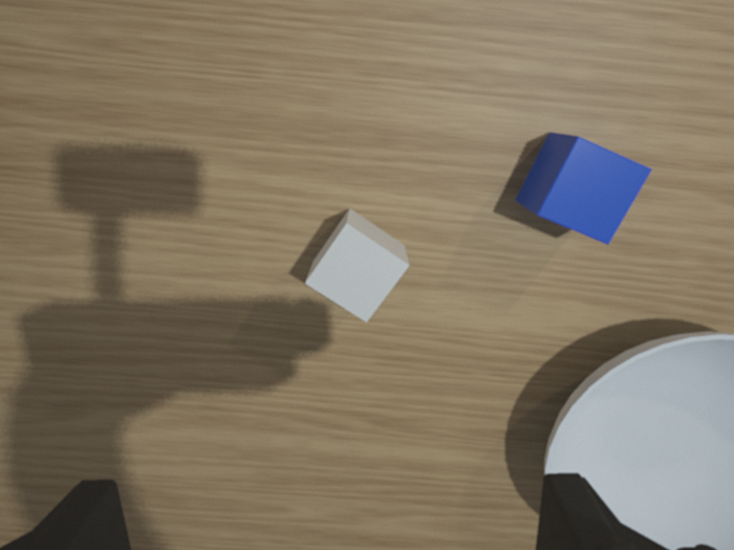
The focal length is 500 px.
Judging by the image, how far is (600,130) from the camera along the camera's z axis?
0.297 meters

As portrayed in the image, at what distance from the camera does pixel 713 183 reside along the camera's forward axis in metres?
0.307

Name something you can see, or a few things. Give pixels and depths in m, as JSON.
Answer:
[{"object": "bowl", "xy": [662, 439], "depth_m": 0.362}, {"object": "block", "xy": [581, 186], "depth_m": 0.264}, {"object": "cube", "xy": [358, 266], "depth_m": 0.281}]

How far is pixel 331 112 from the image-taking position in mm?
295

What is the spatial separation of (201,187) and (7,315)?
16.4 centimetres

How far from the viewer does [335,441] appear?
369mm

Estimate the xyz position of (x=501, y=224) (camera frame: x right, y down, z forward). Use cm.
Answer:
(8.5, -3.2, 31.6)

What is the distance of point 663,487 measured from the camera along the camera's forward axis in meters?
0.372

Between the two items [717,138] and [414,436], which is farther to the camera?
[414,436]

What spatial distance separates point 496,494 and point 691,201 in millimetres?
248

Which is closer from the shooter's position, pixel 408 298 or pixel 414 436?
pixel 408 298

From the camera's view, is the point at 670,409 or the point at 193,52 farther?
the point at 670,409

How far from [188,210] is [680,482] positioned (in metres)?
0.399

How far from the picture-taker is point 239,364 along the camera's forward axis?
0.349 metres

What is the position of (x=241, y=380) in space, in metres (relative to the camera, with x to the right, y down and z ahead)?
(-0.088, 0.074, 0.353)

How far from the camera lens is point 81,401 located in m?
0.360

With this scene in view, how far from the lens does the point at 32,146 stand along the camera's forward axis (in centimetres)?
30.3

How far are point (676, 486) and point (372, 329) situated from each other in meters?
0.257
